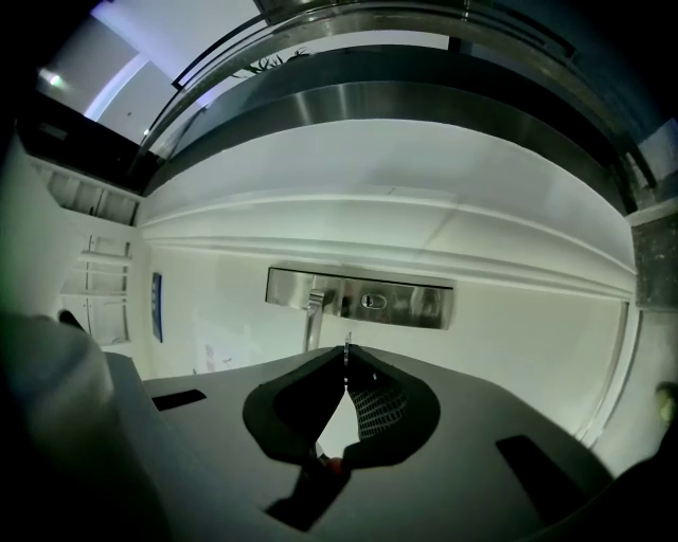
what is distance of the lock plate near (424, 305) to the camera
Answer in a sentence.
The depth of the lock plate near (424, 305) is 0.217 metres.

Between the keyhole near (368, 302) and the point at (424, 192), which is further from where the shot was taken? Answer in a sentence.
Between the keyhole near (368, 302) and the point at (424, 192), the one that lies farther from the camera is the keyhole near (368, 302).

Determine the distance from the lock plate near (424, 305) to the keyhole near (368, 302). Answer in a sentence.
The estimated distance from the keyhole near (368, 302) to the lock plate near (424, 305) is 0.084 metres.

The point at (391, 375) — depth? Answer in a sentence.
From the look of it, the point at (391, 375) is 0.071 metres from the camera.

